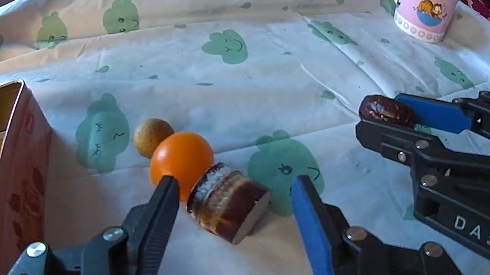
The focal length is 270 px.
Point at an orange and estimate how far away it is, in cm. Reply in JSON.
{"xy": [181, 158], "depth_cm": 13.3}
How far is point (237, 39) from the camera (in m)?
0.277
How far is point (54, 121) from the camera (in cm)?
18.5
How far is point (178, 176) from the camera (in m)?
0.129
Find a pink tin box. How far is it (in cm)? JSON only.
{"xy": [20, 164], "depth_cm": 11.9}
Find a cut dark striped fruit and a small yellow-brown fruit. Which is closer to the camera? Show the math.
Cut dark striped fruit: at (229, 206), depth ≈ 11.3 cm
Small yellow-brown fruit: at (153, 137), depth ≈ 15.4 cm
Comparison: 11.3 < 15.4
Answer: cut dark striped fruit
